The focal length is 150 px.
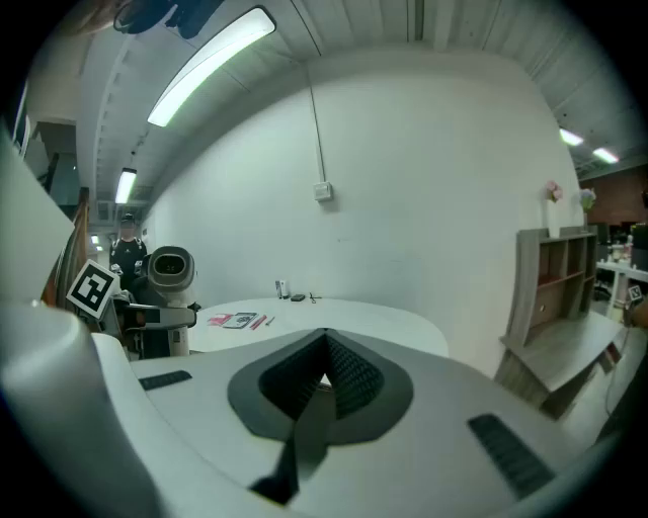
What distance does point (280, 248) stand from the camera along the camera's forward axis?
2.932 feet

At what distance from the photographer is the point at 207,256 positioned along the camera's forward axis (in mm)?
1161

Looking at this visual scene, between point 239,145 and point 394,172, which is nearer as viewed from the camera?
point 394,172

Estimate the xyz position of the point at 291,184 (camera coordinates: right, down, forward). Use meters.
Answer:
(-0.202, -0.423, 0.836)

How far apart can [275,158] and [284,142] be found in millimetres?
119

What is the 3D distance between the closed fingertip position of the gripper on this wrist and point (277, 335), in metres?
0.491

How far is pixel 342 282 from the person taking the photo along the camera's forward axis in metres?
0.791

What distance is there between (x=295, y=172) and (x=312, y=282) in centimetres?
65.0

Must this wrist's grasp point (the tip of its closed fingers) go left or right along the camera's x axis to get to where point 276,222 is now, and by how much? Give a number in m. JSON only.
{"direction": "left", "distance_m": 0.286}

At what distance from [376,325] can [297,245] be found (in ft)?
1.909

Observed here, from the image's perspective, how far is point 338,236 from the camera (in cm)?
77.6

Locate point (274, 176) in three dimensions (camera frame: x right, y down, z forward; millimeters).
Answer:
(-317, -502, 867)

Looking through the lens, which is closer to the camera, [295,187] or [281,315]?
[281,315]

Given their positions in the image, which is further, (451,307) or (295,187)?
(295,187)

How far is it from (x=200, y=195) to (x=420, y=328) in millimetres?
1832

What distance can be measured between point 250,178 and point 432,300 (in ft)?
4.352

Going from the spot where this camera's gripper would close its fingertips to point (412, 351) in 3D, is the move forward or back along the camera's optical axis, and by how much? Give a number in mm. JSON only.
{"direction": "back", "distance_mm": 28}

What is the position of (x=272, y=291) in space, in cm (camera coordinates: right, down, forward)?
(-33.9, 22.7, 94.2)

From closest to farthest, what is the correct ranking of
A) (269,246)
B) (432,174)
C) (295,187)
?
(432,174), (295,187), (269,246)

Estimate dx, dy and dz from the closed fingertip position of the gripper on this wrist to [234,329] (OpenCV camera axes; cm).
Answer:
(-37.6, 25.3, 44.6)

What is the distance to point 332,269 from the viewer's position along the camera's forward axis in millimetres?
803

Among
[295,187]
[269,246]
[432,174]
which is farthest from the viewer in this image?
[269,246]

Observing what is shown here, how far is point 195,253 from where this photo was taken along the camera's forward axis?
1230 mm

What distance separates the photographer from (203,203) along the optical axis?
3.742ft

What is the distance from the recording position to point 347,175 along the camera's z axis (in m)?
0.731

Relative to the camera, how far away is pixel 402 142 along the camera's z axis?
62.2 cm

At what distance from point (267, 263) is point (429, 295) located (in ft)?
3.064
